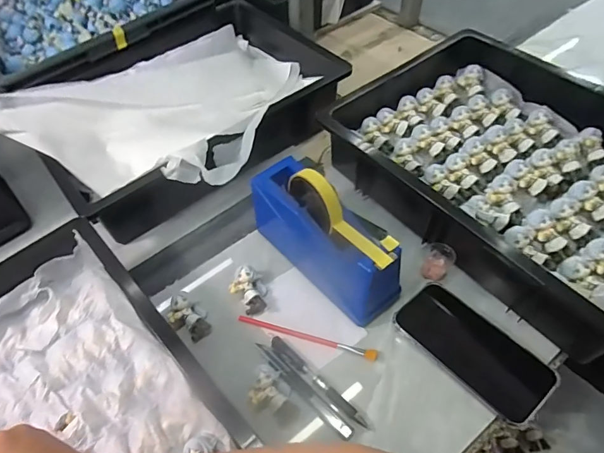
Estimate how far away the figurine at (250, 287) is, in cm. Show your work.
Edge pixels: (248, 266), (248, 314)
True span across the view ≈ 6.0 cm
Apparent span = 314 - 266 = 48 px
Focal length ≈ 400 px
Distance = focal length · true span / apparent span = 400 · 6.0 / 48 = 50.0 cm
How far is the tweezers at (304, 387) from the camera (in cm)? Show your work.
Edge pixels: (257, 346), (353, 435)
True span across the view ≈ 14.2 cm
Apparent span = √((353 - 257)² + (435 - 346)²) = 131 px
Distance = focal length · true span / apparent span = 400 · 14.2 / 131 = 43.4 cm
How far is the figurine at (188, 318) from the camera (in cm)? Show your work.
Edge pixels: (170, 299), (208, 336)
True span across the view ≈ 6.4 cm
Apparent span = √((208 - 170)² + (336 - 299)²) = 53 px
Distance = focal length · true span / apparent span = 400 · 6.4 / 53 = 48.3 cm
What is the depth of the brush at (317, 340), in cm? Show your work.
Edge pixels: (240, 316), (379, 357)
True span across the view ≈ 17.1 cm
Apparent span = √((379 - 240)² + (357 - 316)²) = 145 px
Distance = focal length · true span / apparent span = 400 · 17.1 / 145 = 47.2 cm
